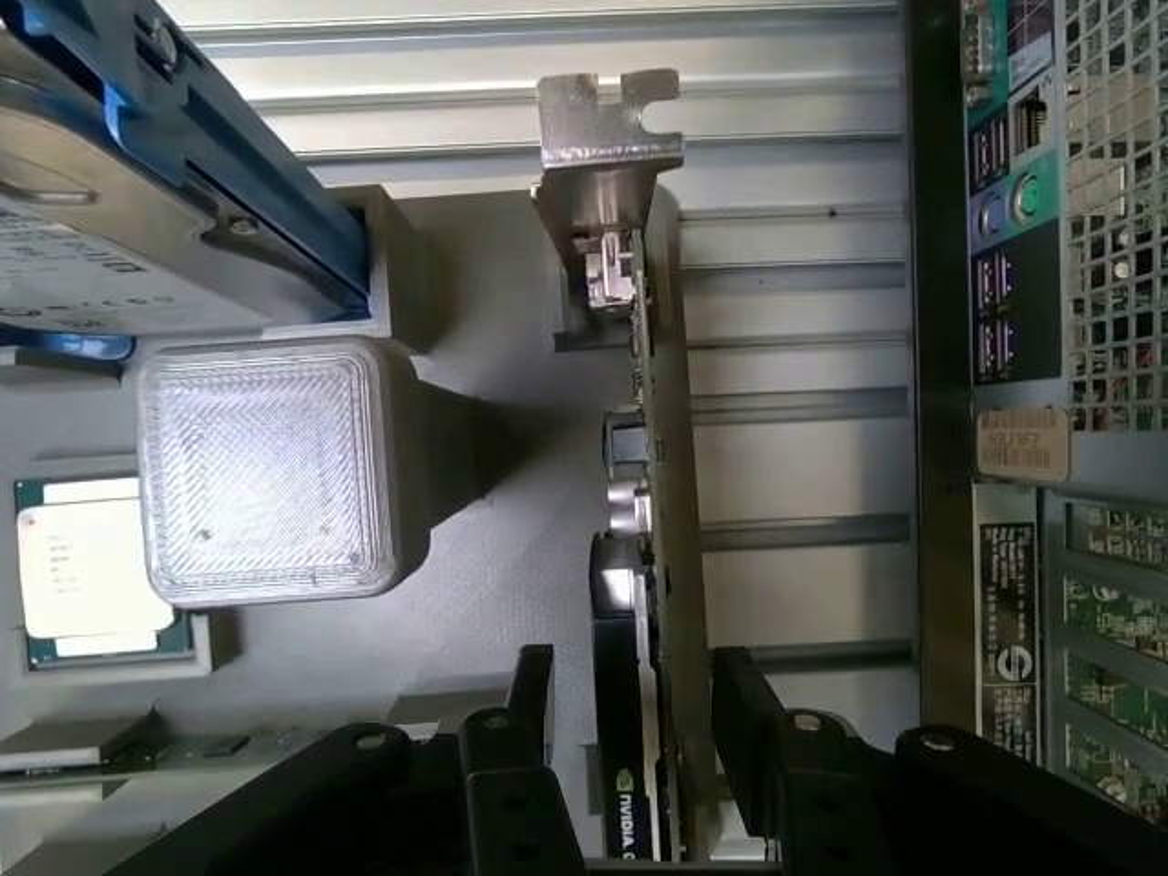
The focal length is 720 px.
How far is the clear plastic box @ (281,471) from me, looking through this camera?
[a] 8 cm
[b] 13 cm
a
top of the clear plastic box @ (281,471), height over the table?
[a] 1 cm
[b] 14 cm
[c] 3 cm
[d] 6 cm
b
